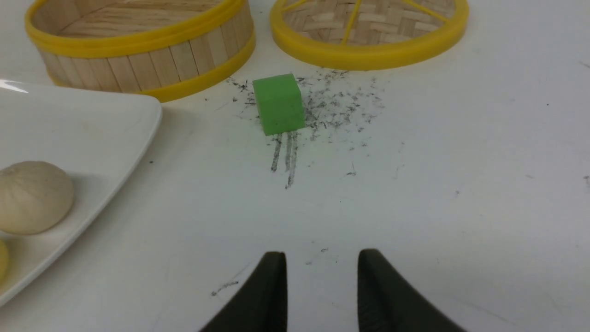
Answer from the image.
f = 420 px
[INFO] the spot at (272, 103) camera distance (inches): 13.1
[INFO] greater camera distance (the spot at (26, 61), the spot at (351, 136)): spot at (26, 61)
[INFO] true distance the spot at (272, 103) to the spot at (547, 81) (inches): 9.6
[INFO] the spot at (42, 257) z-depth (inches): 10.6
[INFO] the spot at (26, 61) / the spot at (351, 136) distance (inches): 15.9
